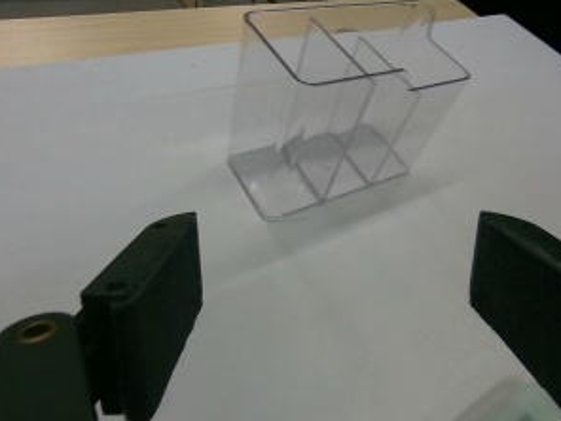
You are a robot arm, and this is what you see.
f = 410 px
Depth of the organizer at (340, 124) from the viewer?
Roughly 21.0 cm

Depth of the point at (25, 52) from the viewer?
Roughly 34.3 cm

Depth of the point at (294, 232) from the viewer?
Roughly 25.5 cm

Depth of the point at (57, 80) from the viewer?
Roughly 30.0 cm

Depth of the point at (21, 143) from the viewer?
Roughly 26.0 cm

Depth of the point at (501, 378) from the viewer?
Roughly 21.9 cm

